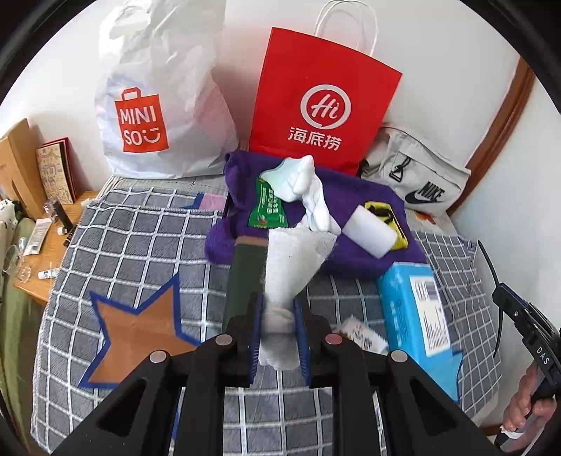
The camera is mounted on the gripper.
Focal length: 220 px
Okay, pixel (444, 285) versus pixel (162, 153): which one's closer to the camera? pixel (162, 153)
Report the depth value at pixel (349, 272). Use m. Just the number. 0.291
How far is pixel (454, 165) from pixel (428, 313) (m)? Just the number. 0.416
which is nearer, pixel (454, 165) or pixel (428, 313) pixel (428, 313)
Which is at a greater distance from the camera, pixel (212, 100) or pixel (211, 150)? pixel (211, 150)
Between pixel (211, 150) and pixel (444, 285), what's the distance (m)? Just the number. 0.501
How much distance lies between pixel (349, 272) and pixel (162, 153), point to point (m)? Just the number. 0.322
